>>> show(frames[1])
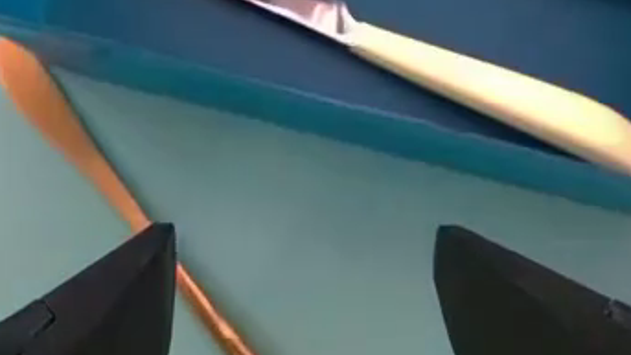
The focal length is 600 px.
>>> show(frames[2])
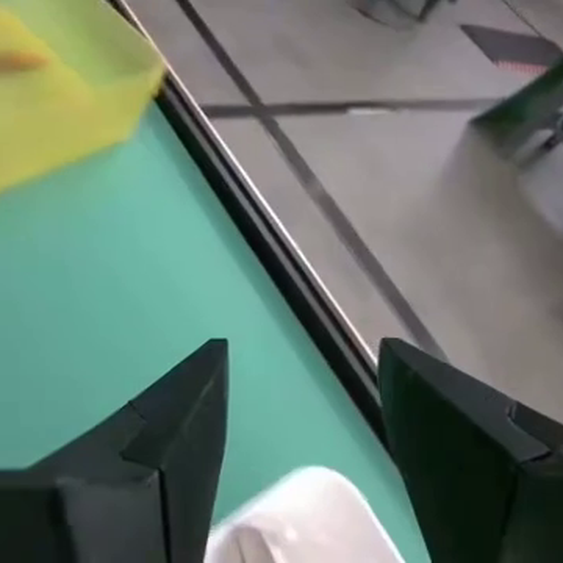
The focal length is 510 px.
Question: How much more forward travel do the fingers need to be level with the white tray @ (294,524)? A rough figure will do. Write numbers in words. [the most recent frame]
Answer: sixty millimetres

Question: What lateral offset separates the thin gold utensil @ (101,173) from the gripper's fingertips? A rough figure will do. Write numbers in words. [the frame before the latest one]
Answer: fifty-nine millimetres left

